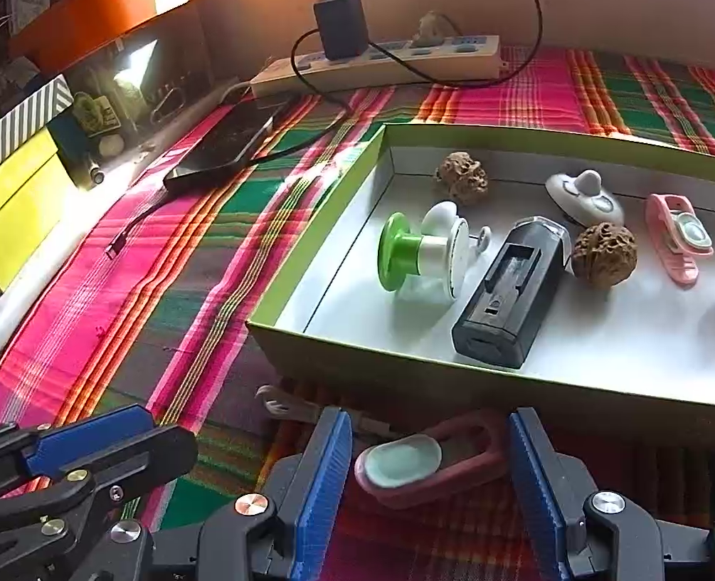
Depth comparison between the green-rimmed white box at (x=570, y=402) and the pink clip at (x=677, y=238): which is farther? pink clip
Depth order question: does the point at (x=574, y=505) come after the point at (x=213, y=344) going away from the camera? nope
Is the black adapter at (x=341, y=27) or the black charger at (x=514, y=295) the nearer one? black charger
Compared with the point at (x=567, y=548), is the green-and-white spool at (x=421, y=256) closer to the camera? nope
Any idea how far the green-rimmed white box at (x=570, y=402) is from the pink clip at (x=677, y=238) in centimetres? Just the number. 10.2
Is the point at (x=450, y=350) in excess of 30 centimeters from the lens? nope
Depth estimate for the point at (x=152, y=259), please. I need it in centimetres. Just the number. 27.1
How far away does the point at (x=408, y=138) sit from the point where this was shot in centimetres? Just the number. 23.6
